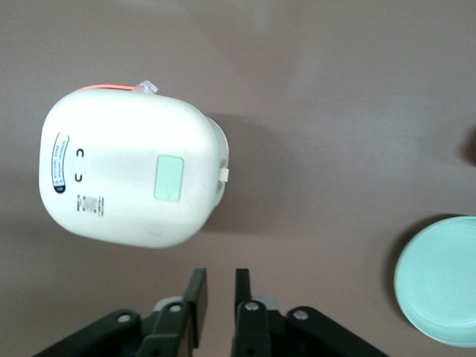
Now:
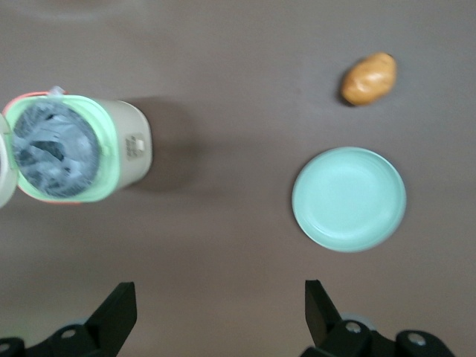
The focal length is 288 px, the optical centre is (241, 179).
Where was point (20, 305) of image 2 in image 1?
out of view
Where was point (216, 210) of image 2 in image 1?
[289, 268]
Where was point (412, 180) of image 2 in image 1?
out of view
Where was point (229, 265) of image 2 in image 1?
hidden
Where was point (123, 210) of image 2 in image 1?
[165, 252]
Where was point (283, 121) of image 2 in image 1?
[395, 172]
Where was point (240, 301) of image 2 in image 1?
out of view
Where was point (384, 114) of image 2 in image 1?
out of view
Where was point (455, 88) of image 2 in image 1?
out of view
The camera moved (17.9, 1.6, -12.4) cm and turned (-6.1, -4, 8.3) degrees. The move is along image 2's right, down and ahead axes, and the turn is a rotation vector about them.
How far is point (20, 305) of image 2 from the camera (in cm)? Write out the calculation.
In image 1: out of view, so can't triangulate
Estimated depth: about 71.0 cm
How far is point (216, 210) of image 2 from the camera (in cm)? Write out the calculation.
In image 1: (289, 268)
Lens distortion: small
Without the rotation = (289, 268) rotated by (6.1, 4, -8.3) degrees = (319, 227)
Shift in x = 319 - 216 = 103 px
Pixels from centre = 319 - 241 = 78 px
Depth = (focal length * move right - pixels from centre * move ahead) / shift = (288 * 17.9 - 78 * (-12.4)) / 103 = (5155.2 - (-967.2)) / 103 = 6122.4 / 103 = 59.4 cm
